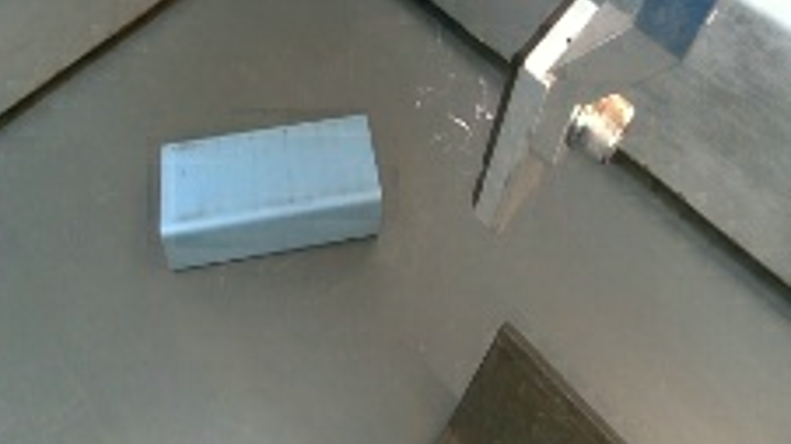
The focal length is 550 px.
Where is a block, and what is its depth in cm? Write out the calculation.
Pixel: (232, 197)
Endpoints: (164, 208), (375, 174)
Apparent span = sqrt((375 - 164)^2 + (208 - 174)^2) = 214 px
Actual span: about 9.6 cm
Distance = focal length * actual span / apparent span = 550 * 9.6 / 214 = 24.7 cm
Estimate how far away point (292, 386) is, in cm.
23.5
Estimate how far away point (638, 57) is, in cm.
9.5
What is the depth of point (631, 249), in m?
0.268
